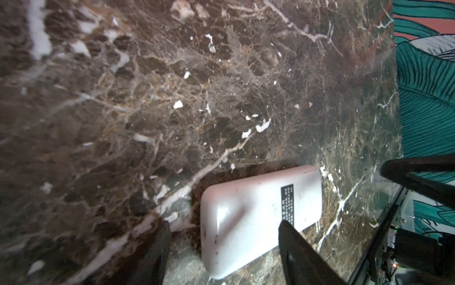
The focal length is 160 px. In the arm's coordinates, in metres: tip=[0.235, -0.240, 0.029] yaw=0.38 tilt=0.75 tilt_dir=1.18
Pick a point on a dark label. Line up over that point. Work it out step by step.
Dark label: at (288, 189)
Where the gripper would land: (218, 227)
Error right in the picture ≈ 0.069 m
Error up in the picture ≈ 0.012 m
Picture right, in the arm's axes = (cos(yaw), sin(yaw)) = (cos(0.38), sin(0.38)) = (0.929, 0.371)
Picture up, in the arm's axes = (-sin(yaw), cos(yaw)) = (-0.371, 0.929)
Move = error right * picture right + error up * picture up = 0.069 * (0.929, 0.371) + 0.012 * (-0.371, 0.929) = (0.060, 0.037) m
Target = tip + move = (0.235, -0.240) + (0.060, 0.037) = (0.295, -0.203) m
Distance to move = sqrt(0.060^2 + 0.037^2) = 0.070 m
Lined up to begin with (within 0.02 m)? 0.070 >= 0.02, so no
